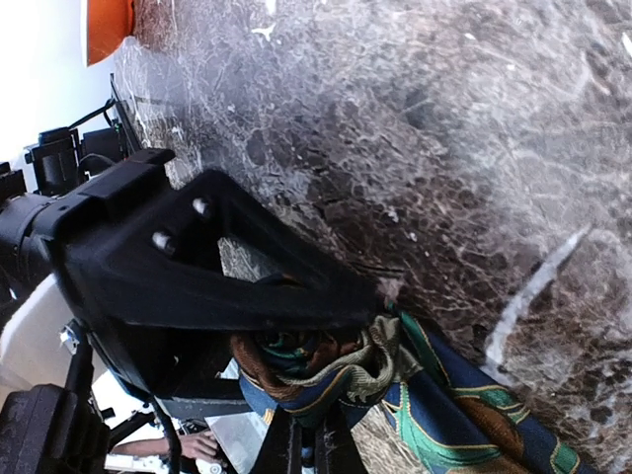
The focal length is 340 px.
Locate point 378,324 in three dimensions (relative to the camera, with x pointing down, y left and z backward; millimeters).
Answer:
(26, -22, -98)

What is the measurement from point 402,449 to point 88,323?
0.130 metres

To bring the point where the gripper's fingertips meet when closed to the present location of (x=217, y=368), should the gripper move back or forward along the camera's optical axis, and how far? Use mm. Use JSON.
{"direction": "forward", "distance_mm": 40}

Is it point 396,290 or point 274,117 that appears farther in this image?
point 274,117

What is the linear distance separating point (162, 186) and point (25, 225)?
80mm

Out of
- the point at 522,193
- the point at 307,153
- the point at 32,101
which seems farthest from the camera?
the point at 32,101

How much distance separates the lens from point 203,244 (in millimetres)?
113

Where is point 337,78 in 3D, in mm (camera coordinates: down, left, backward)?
(-48, -9, -94)

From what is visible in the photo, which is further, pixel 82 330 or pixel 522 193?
pixel 82 330

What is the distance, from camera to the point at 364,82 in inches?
3.41

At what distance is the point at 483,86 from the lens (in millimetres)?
61

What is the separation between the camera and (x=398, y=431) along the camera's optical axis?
116 millimetres

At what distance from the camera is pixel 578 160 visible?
49 mm

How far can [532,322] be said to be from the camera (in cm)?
6.5

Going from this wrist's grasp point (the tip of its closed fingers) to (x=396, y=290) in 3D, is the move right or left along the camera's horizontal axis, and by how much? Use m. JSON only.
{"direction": "right", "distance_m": 0.027}

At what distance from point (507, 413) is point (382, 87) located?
9.4 centimetres

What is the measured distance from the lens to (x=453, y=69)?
65 millimetres

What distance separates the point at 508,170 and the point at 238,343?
0.085 meters

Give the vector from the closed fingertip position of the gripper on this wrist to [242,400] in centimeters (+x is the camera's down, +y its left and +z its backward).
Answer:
(0.8, 2.4, -2.1)

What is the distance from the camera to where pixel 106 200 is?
96mm

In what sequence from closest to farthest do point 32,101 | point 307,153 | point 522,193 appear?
point 522,193, point 307,153, point 32,101

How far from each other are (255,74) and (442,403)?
13.8 cm

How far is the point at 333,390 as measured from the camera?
0.084 m

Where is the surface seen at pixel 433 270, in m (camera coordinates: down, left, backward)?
(0.009, -0.034, -0.087)

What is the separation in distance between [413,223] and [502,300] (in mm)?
31

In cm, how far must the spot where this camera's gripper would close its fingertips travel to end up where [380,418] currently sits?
4.9

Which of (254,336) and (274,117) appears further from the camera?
(274,117)
